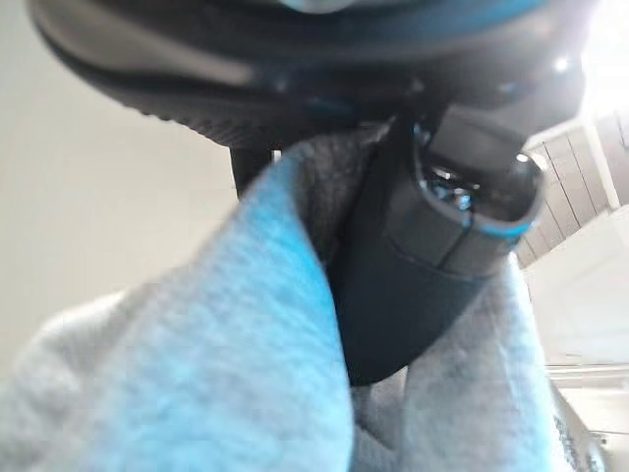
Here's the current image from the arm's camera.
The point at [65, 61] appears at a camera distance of 2 inches.
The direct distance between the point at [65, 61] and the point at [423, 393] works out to 4 inches.
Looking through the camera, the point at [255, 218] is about 2 inches away.
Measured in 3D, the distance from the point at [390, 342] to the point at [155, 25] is 3 inches.
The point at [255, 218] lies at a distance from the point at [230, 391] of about 1 inch.
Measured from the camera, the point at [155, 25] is 2 inches away.
